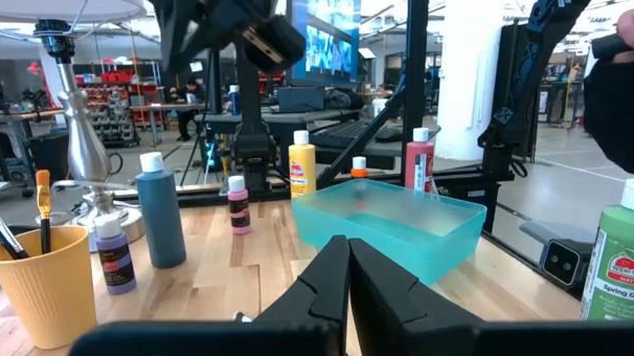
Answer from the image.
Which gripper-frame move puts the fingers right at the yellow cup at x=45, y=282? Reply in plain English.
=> 27.2cm to the left, 13.6cm down and 17.6cm forward.
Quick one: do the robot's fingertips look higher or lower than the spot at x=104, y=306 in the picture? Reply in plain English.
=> The robot's fingertips are higher in the picture.
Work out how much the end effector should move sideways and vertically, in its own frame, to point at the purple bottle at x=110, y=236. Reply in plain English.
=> Shift 26.8cm to the left and 13.9cm down.
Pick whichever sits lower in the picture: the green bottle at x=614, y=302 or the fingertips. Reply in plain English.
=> In the picture, the green bottle at x=614, y=302 appears lower than the fingertips.
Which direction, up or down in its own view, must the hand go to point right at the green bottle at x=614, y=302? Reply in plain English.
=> Move down in the image.
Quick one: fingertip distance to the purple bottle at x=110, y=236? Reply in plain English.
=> I'd put it at 41.0cm.
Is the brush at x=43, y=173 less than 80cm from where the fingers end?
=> yep
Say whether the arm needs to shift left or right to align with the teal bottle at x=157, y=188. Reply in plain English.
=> Left, judging by the image.
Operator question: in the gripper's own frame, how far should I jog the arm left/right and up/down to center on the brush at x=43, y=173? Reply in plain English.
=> The gripper should go 29.4cm to the left and 4.5cm down.
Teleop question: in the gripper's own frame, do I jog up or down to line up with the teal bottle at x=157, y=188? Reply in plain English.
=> You'd move down.
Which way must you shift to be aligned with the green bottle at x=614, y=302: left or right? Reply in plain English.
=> I'd say right.
